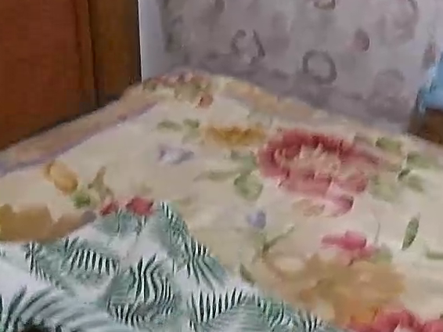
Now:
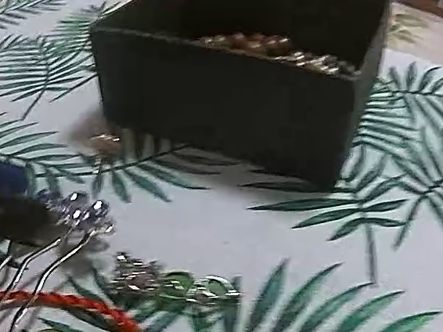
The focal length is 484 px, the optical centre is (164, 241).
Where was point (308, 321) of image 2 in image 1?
out of view
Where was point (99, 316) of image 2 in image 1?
out of view
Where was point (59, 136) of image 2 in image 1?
out of view
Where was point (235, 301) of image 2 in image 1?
out of view
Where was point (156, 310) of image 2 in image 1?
out of view
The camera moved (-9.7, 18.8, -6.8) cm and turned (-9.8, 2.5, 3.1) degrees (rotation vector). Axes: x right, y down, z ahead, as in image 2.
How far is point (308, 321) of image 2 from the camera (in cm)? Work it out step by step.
Same point in image 1: out of view, so can't triangulate
Depth ≈ 16.4 cm
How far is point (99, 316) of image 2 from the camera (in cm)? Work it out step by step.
Same point in image 1: out of view, so can't triangulate
Depth ≈ 17.1 cm
